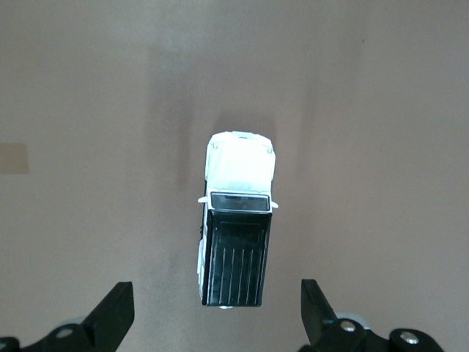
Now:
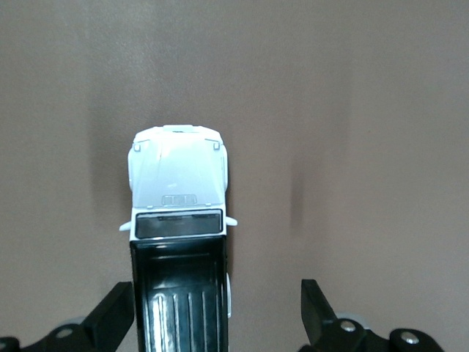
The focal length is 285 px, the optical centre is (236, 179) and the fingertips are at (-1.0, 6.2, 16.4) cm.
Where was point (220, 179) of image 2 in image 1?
[269, 174]
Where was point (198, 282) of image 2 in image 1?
[250, 243]
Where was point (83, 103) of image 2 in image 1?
[176, 105]
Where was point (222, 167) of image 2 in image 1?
[271, 166]
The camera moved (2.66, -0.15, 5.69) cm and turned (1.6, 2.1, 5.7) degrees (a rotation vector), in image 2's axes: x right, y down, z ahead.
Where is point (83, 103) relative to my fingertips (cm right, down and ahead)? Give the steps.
Match in image 1: (176, 105)
Lens distortion: small
Without the rotation = (176, 105) rotated by (-1.6, -2.1, -5.7) degrees = (159, 120)
Parallax in x = 159 - 83 = 76 px
Pixels from centre = 159 - 236 = -77 px
Depth = (focal length * move right - pixels from centre * move ahead) / parallax = (285 * 2.66 - (-77) * 5.69) / 76 = (758.1 - (-438.13)) / 76 = 1196.23 / 76 = 15.7 cm
Right of the camera = (x - centre x) * depth / focal length = (83 - 236) * 15.7 / 285 = -8.4 cm
Down from the camera = (y - centre y) * depth / focal length = (103 - 179) * 15.7 / 285 = -4.2 cm
Offset = (right, down, depth) - fingertips = (-8.4, -4.2, 15.7) - (-1.0, 6.2, 16.4) = (-7.4, -10.4, -0.7) cm
Between the fingers? no
